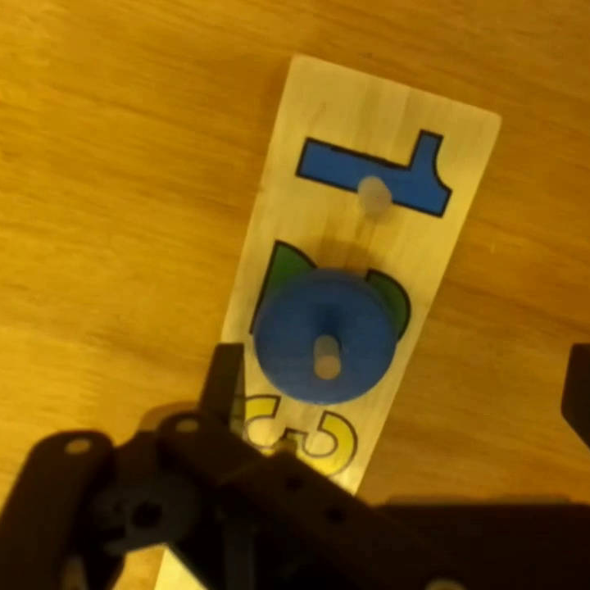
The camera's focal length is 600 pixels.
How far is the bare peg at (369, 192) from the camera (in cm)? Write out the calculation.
Physical span ≈ 1.1 cm
Edges: (361, 180), (384, 212)
Apparent span = √((384 − 361)² + (212 − 180)²) = 39 px
Depth = focal length × physical span ÷ apparent span = 600 × 1.1 ÷ 39 = 16.9 cm
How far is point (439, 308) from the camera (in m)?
0.177
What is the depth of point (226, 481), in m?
0.092
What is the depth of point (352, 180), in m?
0.161
